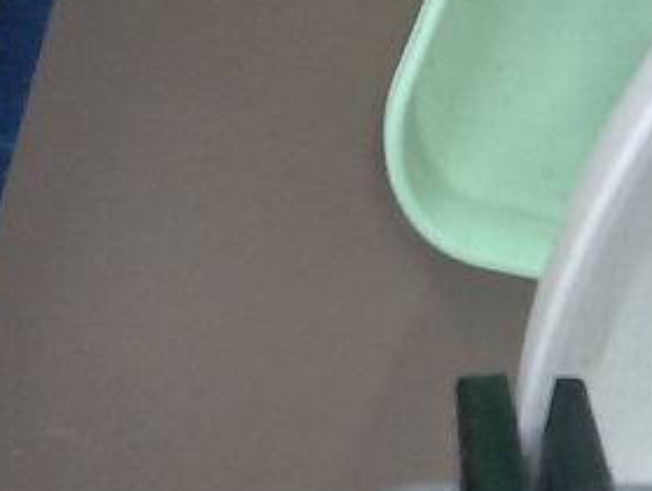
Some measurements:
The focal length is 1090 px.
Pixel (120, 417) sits 26.1cm from the camera.
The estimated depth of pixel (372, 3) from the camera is 22.3cm.
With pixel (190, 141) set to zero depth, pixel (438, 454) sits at 5.7cm.
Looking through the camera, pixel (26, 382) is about 25.1cm away.
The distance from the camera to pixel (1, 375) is 24.9cm.
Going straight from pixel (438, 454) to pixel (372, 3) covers 12.4cm.
